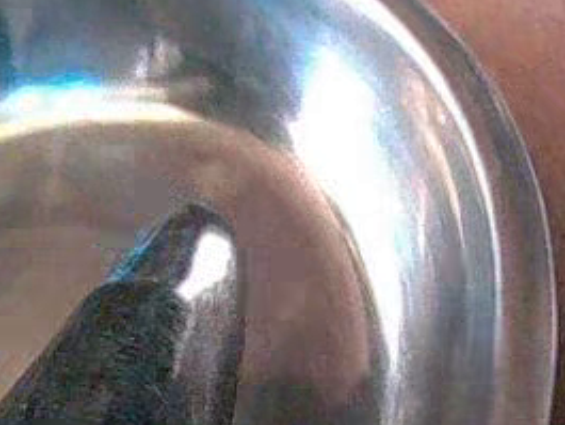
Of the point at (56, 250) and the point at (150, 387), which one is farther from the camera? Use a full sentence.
Seen from the camera, of the point at (150, 387) and the point at (56, 250) the further one is the point at (56, 250).
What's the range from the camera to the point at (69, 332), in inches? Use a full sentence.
In camera coordinates, the point at (69, 332) has a depth of 3.0 inches.
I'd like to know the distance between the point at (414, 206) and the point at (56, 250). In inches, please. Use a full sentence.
Taking depth into account, the point at (414, 206) and the point at (56, 250) are 2.6 inches apart.
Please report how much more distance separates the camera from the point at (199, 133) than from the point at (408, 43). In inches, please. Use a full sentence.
Measured from the camera, the point at (199, 133) sits behind the point at (408, 43) by 1.4 inches.
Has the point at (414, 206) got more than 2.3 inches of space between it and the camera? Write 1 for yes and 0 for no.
1
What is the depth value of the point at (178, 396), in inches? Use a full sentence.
The point at (178, 396) has a depth from the camera of 2.9 inches.
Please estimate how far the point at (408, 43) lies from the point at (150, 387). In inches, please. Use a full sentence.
distance from the point at (408, 43) to the point at (150, 387) is roughly 2.6 inches
